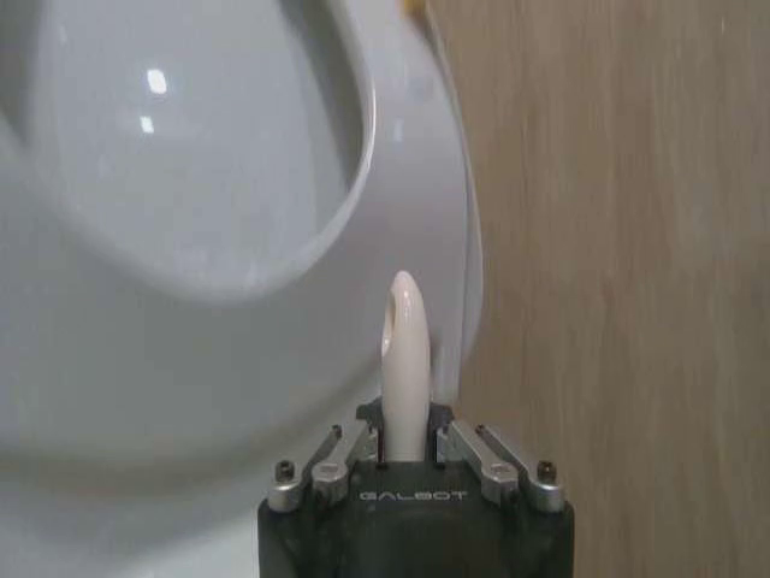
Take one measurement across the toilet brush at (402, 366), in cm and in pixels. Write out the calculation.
Real size ≈ 2.2 cm
Edges: (381, 366), (430, 366)
Apparent size = 430 − 381 = 49 px
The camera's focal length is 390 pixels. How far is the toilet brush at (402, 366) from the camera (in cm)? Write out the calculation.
Depth = focal length × real size ÷ apparent size = 390 × 2.2 ÷ 49 = 17.5 cm
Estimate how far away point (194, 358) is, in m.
0.195
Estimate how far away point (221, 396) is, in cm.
20.6
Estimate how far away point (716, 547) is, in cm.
43.3
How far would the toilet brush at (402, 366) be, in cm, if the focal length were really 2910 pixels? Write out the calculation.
Depth = focal length × real size ÷ apparent size = 2910 × 2.2 ÷ 49 = 130.7 cm
